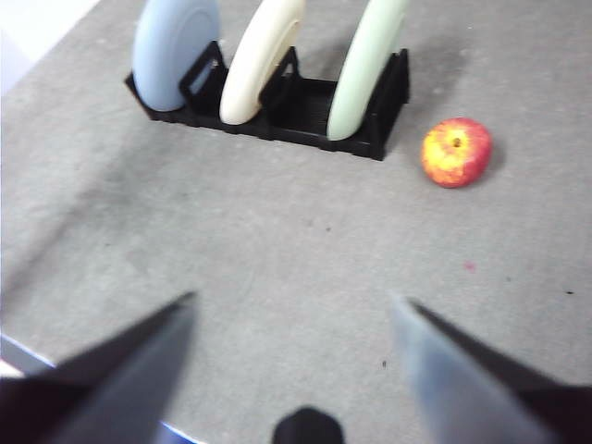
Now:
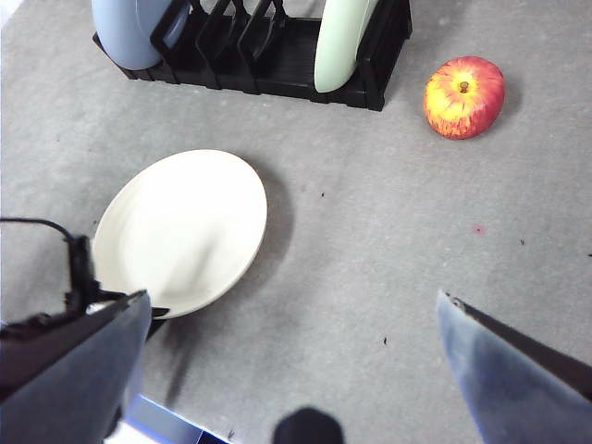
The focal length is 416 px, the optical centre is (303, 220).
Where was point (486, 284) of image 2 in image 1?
[476, 314]
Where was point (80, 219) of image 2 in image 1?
[93, 241]
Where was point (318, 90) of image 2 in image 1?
[330, 138]
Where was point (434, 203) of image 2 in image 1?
[429, 241]
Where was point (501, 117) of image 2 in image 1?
[488, 171]
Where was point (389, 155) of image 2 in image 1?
[390, 199]
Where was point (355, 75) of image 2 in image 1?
[363, 127]
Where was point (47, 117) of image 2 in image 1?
[67, 148]
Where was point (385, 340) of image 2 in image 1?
[384, 363]
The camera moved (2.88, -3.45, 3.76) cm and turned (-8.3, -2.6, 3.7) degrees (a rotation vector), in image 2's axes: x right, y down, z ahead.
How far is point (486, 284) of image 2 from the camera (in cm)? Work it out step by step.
Match in image 1: (476, 314)
Lens distortion: small
Without the rotation = (476, 314) rotated by (8.3, 2.6, -3.7) degrees = (499, 242)
Shift in y = 242 - 284 = -42 px
Pixels from centre = 242 - 220 = 22 px
Depth = (focal length · move down - pixels from centre · move ahead) / shift = (416 · (-3.45) - 22 · 3.76) / (-42) = (-1435.2 - 82.72) / (-42) = -1517.92 / (-42) = 36.1 cm
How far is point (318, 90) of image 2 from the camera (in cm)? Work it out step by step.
Match in image 1: (330, 138)
Lens distortion: small
Without the rotation = (330, 138) rotated by (8.3, 2.6, -3.7) degrees = (343, 70)
Shift in x = 343 - 318 = 25 px
Pixels from centre = 343 - 303 = 40 px
Depth = (focal length · move right - pixels from centre · move ahead) / shift = (416 · 2.88 - 40 · 3.76) / 25 = (1198.08 - 150.4) / 25 = 1047.68 / 25 = 41.9 cm
